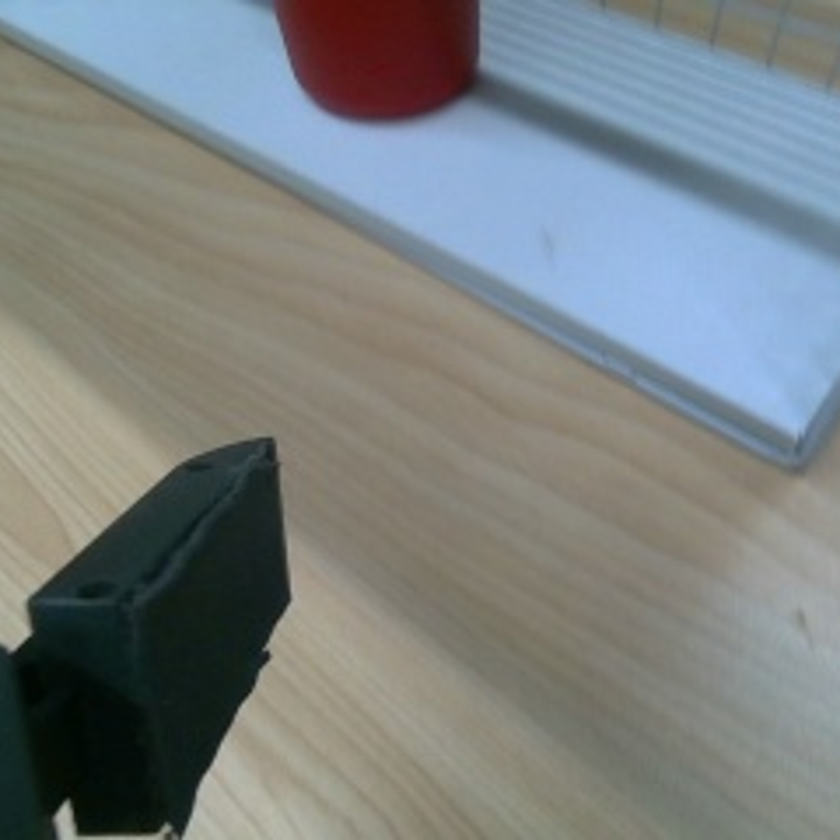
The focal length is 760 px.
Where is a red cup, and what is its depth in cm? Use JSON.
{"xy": [383, 54], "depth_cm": 26.4}
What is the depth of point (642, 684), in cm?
18.0
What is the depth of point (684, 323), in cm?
22.7
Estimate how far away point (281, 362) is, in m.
0.236
